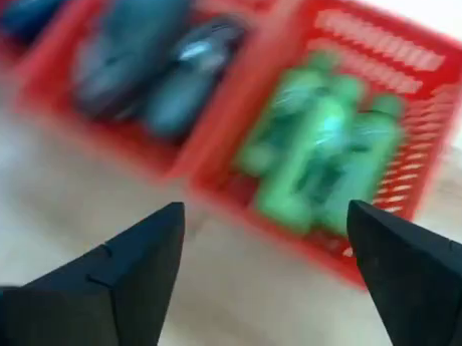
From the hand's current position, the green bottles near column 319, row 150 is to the right.
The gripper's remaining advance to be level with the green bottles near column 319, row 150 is 8.8 cm.
